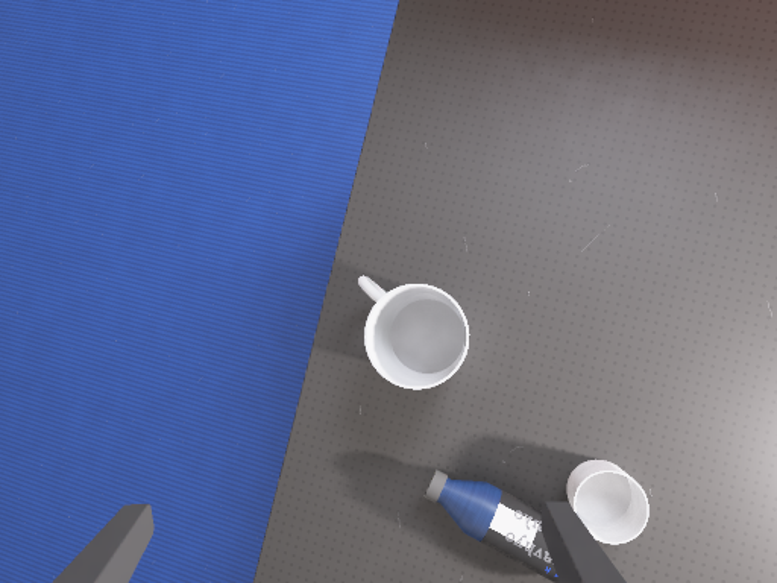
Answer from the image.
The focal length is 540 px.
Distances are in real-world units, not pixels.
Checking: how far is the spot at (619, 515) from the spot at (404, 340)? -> 281mm
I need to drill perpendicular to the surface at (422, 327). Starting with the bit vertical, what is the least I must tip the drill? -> 0°
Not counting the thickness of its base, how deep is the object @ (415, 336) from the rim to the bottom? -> 101mm
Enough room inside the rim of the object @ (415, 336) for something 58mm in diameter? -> Yes
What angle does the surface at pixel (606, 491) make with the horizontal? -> 0°
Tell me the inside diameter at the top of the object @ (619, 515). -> 64mm
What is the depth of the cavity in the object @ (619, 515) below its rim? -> 49mm
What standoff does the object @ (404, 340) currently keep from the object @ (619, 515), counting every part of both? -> 157mm
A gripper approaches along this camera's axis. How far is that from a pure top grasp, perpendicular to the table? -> 11°
